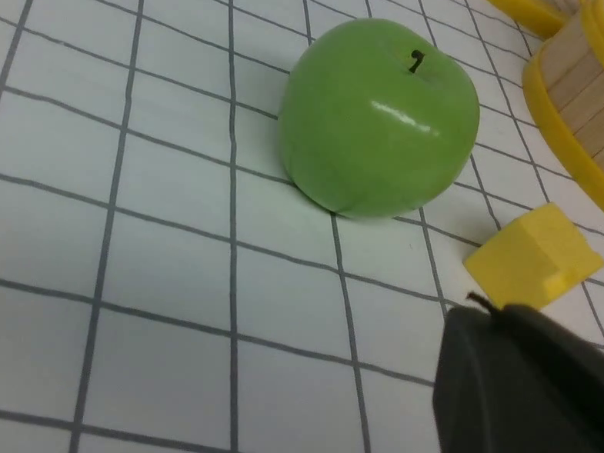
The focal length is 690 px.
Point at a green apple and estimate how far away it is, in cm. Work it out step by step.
Position in the image: (381, 100)
Edge pixels: (293, 69), (456, 178)
Span in the image = √((456 − 293)² + (178 − 69)²) = 196 px
Real span ≈ 7.6 cm
Depth = focal length × real span ÷ span in the image = 690 × 7.6 ÷ 196 = 26.8 cm
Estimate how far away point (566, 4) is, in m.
0.532
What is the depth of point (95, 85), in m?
0.287
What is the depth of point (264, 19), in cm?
37.0
